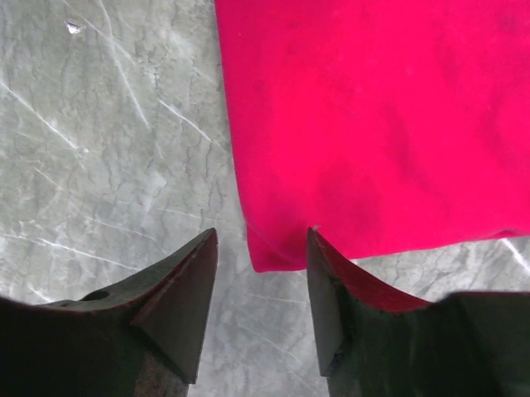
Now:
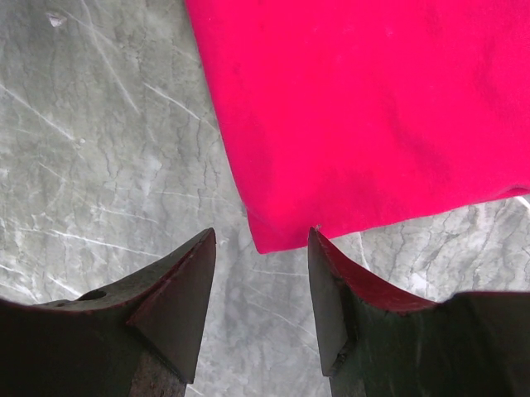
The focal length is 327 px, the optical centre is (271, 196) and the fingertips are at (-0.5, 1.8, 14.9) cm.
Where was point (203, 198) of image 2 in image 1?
[205, 218]
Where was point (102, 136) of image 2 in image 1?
[107, 148]
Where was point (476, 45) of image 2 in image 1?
[486, 94]
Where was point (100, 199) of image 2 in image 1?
[97, 211]
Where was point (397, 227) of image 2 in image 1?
[392, 262]
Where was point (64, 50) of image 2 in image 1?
[78, 58]
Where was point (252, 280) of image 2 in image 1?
[245, 304]
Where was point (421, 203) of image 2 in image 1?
[419, 235]
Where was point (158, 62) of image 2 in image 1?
[176, 81]
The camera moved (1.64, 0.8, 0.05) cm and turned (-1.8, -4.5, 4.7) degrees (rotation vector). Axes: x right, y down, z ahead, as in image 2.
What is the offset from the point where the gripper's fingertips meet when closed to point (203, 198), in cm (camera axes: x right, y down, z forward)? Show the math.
Same point in image 1: (205, 218)
Lens distortion: small
Corrected for the turn = (205, 218) rotated by (1.8, 4.5, -4.7) degrees = (233, 212)
Disparity in x = 233 − 203 = 30 px
Pixels from centre = 233 − 271 = -38 px
Depth = (focal length × move right − pixels from centre × move ahead) ÷ disparity = (327 × 1.64 − (-38) × 0.05) ÷ 30 = (536.28 − (-1.9)) ÷ 30 = 538.18 ÷ 30 = 17.9 cm
Right of the camera = (x − centre x) × depth ÷ focal length = (203 − 271) × 17.9 ÷ 327 = -3.7 cm
Down from the camera = (y − centre y) × depth ÷ focal length = (198 − 196) × 17.9 ÷ 327 = 0.1 cm
Offset = (right, down, depth) − fingertips = (-3.7, 0.1, 17.9) − (-0.5, 1.8, 14.9) = (-3.2, -1.7, 3.0) cm
Between the fingers? no
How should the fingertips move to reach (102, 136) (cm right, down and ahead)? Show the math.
Same point in image 1: (107, 148)
Lens distortion: small
Corrected for the turn = (107, 148) rotated by (1.8, 4.5, -4.7) degrees = (134, 152)
Disparity in x = 134 − 102 = 32 px
Pixels from centre = 134 − 271 = -137 px
Depth = (focal length × move right − pixels from centre × move ahead) ÷ disparity = (327 × 1.64 − (-137) × 0.05) ÷ 32 = (536.28 − (-6.85)) ÷ 32 = 543.13 ÷ 32 = 17.0 cm
Right of the camera = (x − centre x) × depth ÷ focal length = (102 − 271) × 17.0 ÷ 327 = -8.8 cm
Down from the camera = (y − centre y) × depth ÷ focal length = (136 − 196) × 17.0 ÷ 327 = -3.1 cm
Offset = (right, down, depth) − fingertips = (-8.8, -3.1, 17.0) − (-0.5, 1.8, 14.9) = (-8.3, -4.9, 2.1) cm
Between the fingers? no
